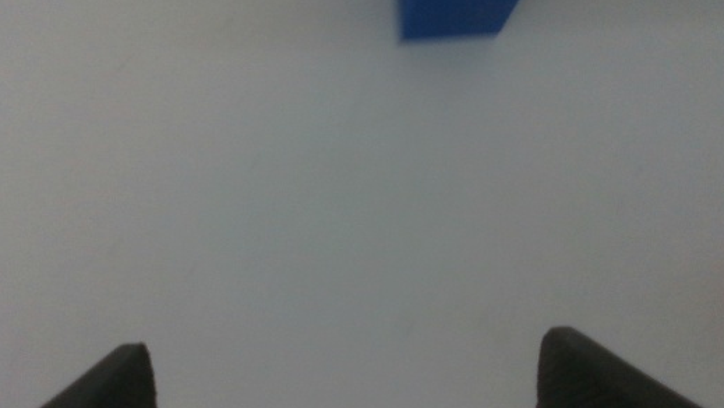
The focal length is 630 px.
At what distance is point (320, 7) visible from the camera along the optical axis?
333 mm

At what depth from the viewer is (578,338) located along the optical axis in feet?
0.365

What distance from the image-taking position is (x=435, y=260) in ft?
0.988

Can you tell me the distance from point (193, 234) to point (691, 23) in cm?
27.6

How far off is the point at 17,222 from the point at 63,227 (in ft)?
0.073

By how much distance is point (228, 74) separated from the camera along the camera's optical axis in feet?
1.054

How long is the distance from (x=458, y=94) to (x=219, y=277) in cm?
14.9

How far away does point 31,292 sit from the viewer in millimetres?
291

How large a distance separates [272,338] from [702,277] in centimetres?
20.3

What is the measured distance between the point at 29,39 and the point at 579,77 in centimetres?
28.1

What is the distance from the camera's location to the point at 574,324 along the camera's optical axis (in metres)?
0.296

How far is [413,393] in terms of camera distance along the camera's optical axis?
286 mm

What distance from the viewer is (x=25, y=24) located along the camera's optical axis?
32.4 cm

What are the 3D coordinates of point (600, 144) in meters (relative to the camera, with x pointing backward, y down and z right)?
(-0.318, -0.029, 0.117)

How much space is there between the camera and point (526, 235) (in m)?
0.306

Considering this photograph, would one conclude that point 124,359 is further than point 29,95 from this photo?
No

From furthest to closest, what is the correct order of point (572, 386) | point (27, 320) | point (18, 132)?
point (18, 132) → point (27, 320) → point (572, 386)

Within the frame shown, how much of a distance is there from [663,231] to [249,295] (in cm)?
19.9

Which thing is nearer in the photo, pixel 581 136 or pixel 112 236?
pixel 112 236

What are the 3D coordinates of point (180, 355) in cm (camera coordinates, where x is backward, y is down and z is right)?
(-28.6, 7.0, -8.3)

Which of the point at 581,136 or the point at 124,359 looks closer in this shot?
the point at 124,359

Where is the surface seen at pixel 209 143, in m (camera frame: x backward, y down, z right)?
(-0.312, -0.030, -0.075)

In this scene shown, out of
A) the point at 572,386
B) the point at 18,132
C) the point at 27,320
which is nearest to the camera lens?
the point at 572,386
